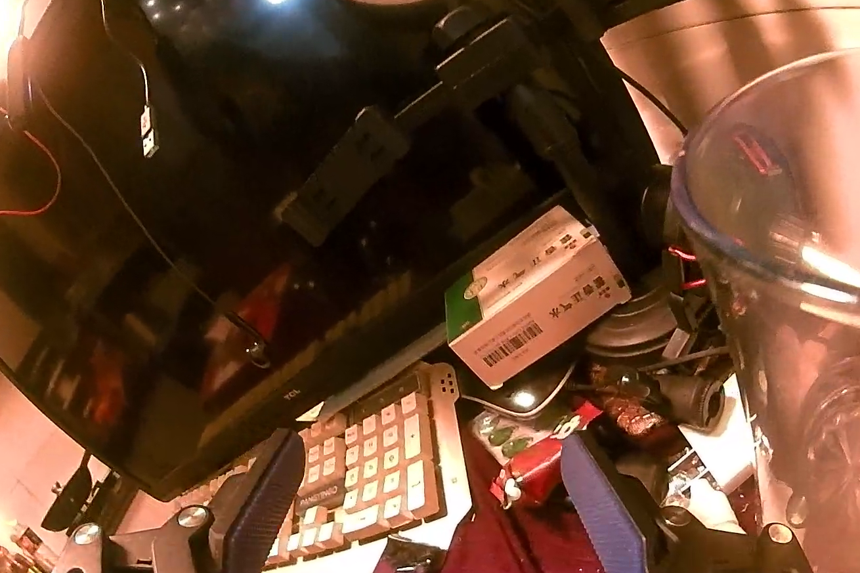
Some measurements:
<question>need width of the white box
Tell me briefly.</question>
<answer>The true width of the white box is 9.9 centimetres.</answer>
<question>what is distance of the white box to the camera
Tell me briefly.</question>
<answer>The depth at the white box is 20.1 centimetres.</answer>
